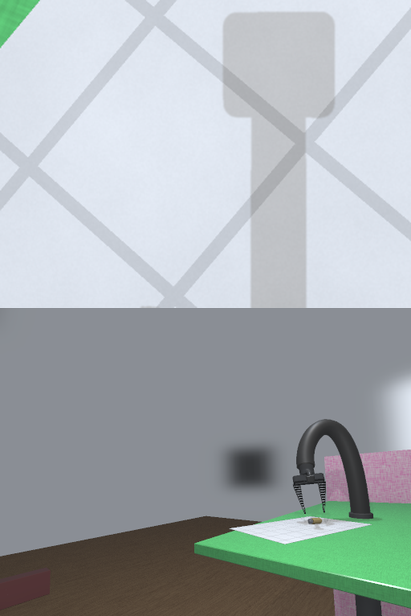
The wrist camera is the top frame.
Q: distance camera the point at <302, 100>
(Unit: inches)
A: 6.2
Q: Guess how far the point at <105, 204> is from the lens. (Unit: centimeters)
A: 16.6
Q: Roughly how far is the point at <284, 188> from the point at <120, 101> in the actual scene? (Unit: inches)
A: 2.0
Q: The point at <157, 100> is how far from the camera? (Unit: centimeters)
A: 16.6
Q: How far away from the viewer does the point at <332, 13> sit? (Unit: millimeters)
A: 158
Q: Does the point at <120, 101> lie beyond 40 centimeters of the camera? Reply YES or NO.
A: NO.
